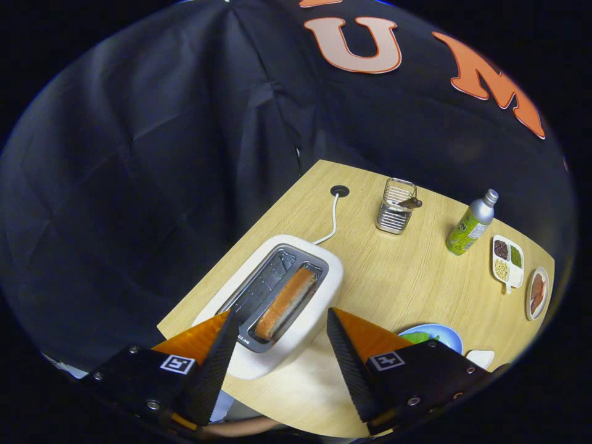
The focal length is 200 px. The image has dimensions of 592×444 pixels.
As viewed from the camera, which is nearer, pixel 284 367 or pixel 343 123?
pixel 284 367

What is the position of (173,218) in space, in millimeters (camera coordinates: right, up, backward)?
(-444, 19, -641)

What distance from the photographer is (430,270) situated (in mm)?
363

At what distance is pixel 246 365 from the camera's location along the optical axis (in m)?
0.16

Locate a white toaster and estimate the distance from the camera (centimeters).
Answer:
[313, 271], 24.5 centimeters

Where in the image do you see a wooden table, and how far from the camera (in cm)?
(393,283), 36.3 cm

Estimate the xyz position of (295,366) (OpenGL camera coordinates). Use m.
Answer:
(0.006, -0.292, -0.270)

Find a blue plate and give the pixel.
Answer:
(452,335)

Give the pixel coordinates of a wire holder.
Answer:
[396, 207]

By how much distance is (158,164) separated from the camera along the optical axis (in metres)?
0.55

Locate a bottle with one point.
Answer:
(471, 226)

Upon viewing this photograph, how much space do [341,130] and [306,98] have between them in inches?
9.23

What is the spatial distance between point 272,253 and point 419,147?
0.64m

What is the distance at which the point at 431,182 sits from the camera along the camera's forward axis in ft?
1.99

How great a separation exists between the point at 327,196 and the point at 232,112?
59.1 centimetres

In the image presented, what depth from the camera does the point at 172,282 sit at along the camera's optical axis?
662mm

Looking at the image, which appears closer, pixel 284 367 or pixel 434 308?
pixel 284 367

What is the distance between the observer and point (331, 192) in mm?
582

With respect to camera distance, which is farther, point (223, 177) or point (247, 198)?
point (247, 198)

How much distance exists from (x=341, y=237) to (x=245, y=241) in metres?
0.24

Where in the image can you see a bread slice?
(286, 302)

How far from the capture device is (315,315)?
20.2 cm

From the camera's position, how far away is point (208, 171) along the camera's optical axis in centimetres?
71.6
